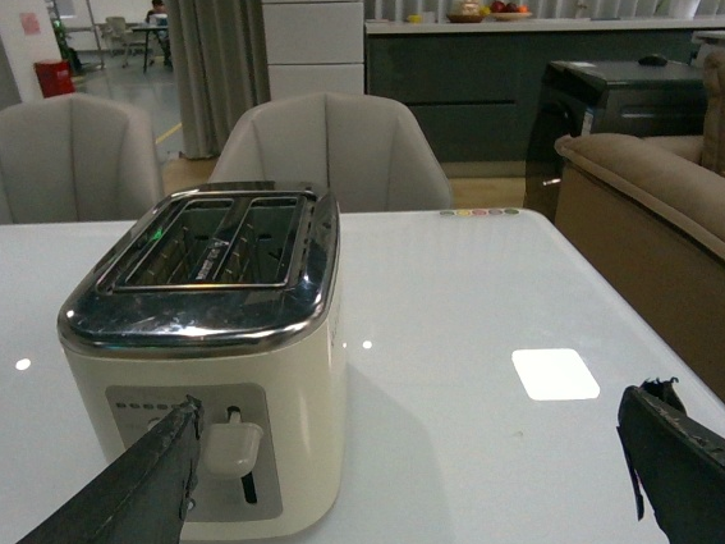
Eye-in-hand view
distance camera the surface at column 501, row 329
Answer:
579 mm.
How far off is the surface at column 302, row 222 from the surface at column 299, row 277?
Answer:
87 mm.
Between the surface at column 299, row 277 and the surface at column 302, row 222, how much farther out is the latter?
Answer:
77 mm.
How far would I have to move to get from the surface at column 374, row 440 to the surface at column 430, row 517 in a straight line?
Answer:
84 mm.
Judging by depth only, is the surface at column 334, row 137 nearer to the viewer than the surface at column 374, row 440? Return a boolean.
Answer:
False
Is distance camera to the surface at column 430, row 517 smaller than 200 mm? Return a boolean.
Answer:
False
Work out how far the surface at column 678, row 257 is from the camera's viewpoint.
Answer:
1142 mm.
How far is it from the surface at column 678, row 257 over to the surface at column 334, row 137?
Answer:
802 mm.
